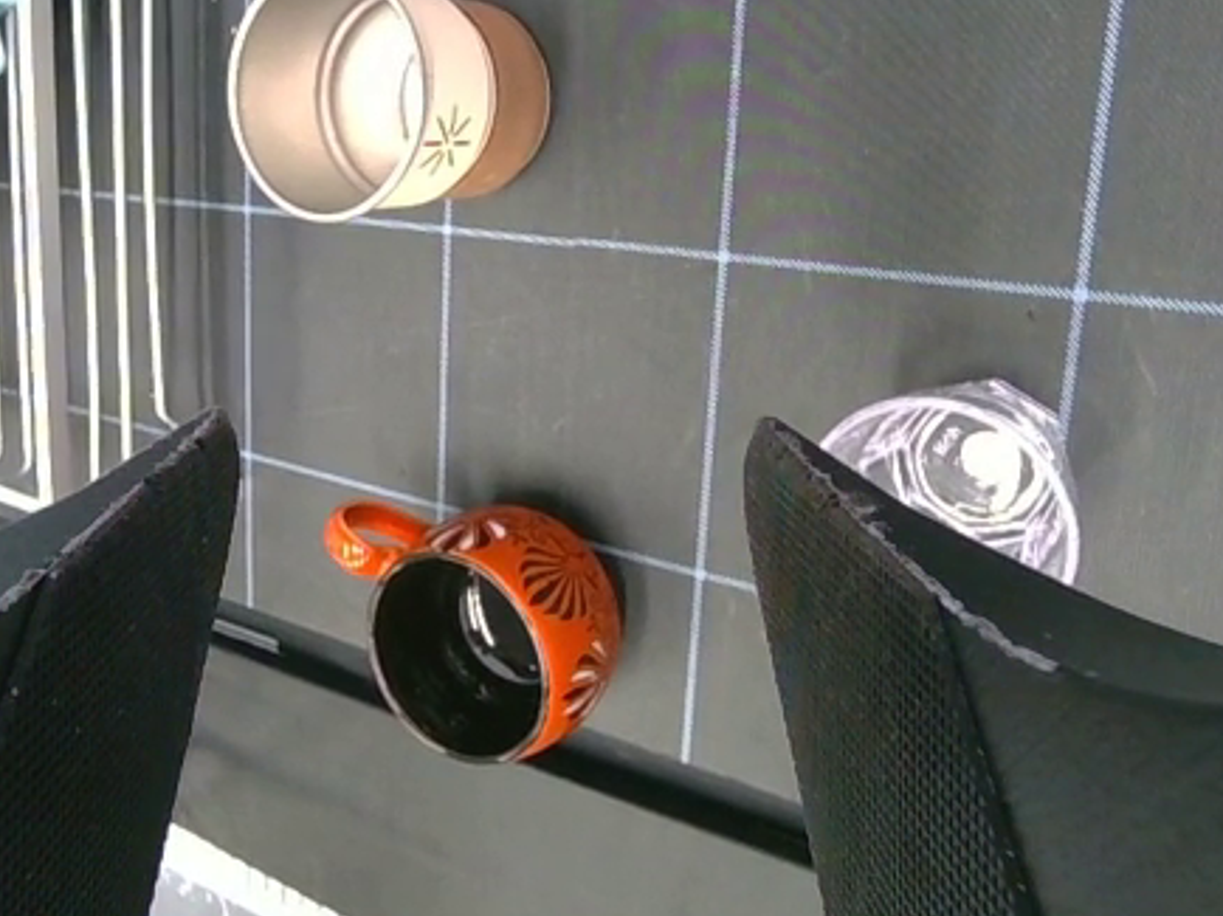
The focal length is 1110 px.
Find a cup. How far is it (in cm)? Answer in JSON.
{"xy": [381, 94], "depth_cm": 39.8}
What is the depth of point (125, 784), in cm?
10.4
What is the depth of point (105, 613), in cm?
9.8
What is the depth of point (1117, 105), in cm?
29.0
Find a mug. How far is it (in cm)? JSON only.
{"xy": [514, 587], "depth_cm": 34.7}
